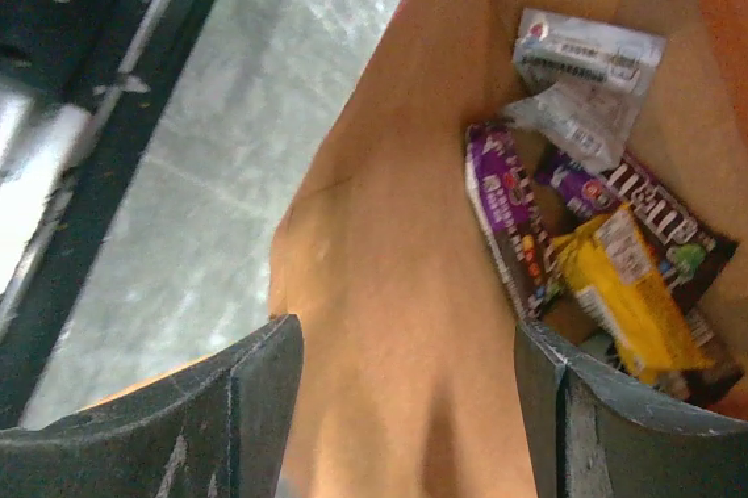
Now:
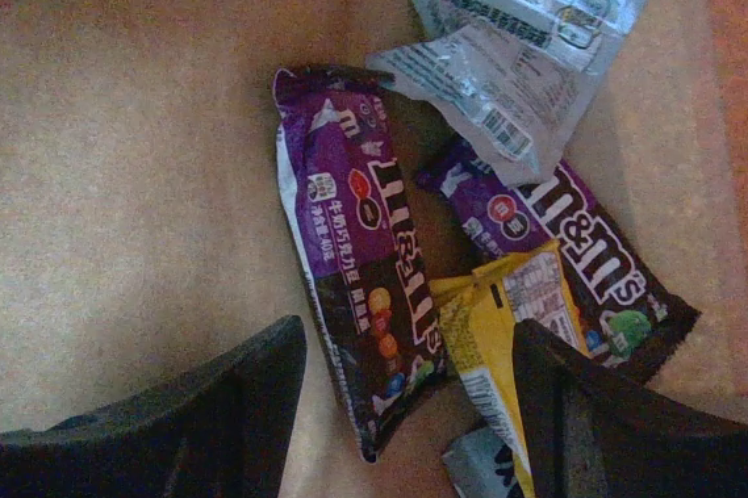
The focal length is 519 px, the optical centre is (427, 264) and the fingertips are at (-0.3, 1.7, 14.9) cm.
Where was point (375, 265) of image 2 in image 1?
[522, 224]
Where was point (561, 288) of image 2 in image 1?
[635, 233]
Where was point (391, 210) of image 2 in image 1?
[525, 195]
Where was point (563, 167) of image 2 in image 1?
[628, 156]
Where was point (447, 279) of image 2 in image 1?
[560, 236]
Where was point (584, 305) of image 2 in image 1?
[655, 245]
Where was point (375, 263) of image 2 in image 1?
[522, 223]
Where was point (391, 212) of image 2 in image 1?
[525, 195]
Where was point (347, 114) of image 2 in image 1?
[497, 143]
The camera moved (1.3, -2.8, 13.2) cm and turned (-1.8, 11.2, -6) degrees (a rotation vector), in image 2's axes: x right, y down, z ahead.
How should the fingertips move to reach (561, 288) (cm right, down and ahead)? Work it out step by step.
In image 1: (635, 233)
Lens distortion: small
Without the rotation = (635, 233) rotated by (1.8, -11.2, 6) degrees = (528, 234)
Parallax in y = 234 - 288 = -54 px
Pixels from centre = 234 - 264 = -30 px
Depth = (focal length * move down - pixels from centre * move ahead) / parallax = (519 * (-2.8) - (-30) * 13.2) / (-54) = (-1453.2 - (-396)) / (-54) = -1057.2 / (-54) = 19.6 cm
Right of the camera = (x - centre x) * depth / focal length = (561 - 427) * 19.6 / 519 = 5.1 cm
Down from the camera = (y - centre y) * depth / focal length = (288 - 264) * 19.6 / 519 = 0.9 cm
From the fingertips = (right, down, depth) - fingertips = (5.1, 0.9, 19.6) - (-0.3, 1.7, 14.9) = (5.4, -0.8, 4.7) cm
Between the fingers? no
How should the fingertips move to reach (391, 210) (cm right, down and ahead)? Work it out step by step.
In image 1: (525, 195)
Lens distortion: small
Without the rotation = (525, 195) rotated by (1.8, -11.2, 6) degrees = (430, 185)
Parallax in x = 430 - 391 = 39 px
Pixels from centre = 430 - 427 = 3 px
Depth = (focal length * move right - pixels from centre * move ahead) / parallax = (519 * 1.3 - 3 * 13.2) / 39 = (674.7 - 39.6) / 39 = 635.1 / 39 = 16.3 cm
Right of the camera = (x - centre x) * depth / focal length = (391 - 427) * 16.3 / 519 = -1.1 cm
Down from the camera = (y - centre y) * depth / focal length = (210 - 264) * 16.3 / 519 = -1.7 cm
From the fingertips = (right, down, depth) - fingertips = (-1.1, -1.7, 16.3) - (-0.3, 1.7, 14.9) = (-0.8, -3.4, 1.4) cm
Between the fingers? no
